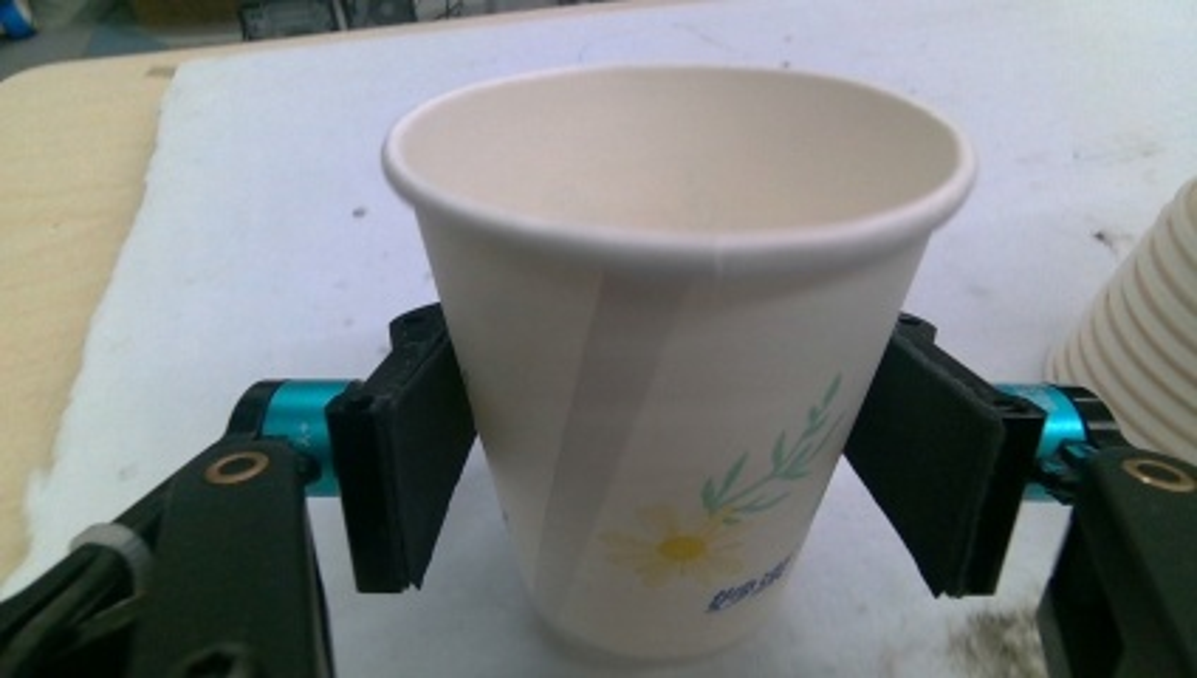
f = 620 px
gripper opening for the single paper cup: 6 cm.
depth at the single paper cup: 6 cm.
